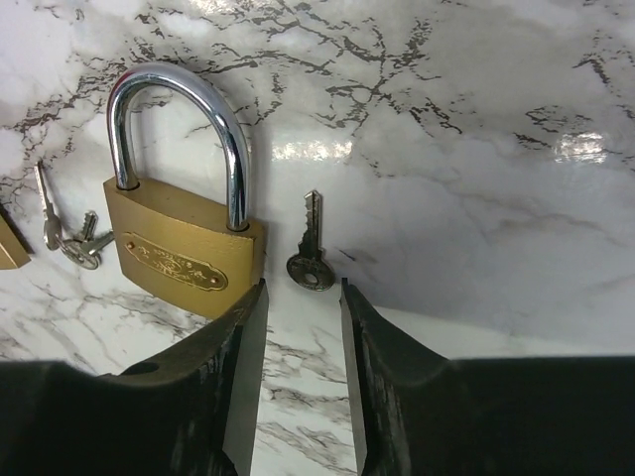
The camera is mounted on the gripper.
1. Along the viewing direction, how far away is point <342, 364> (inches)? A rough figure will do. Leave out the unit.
7
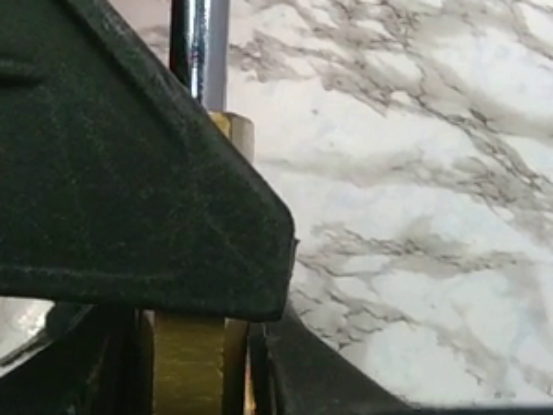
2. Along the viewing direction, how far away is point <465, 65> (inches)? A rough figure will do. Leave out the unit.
20
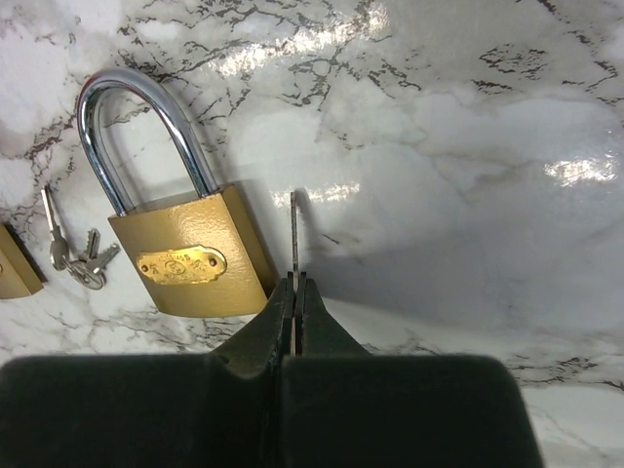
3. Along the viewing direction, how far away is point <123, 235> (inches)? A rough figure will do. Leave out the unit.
6
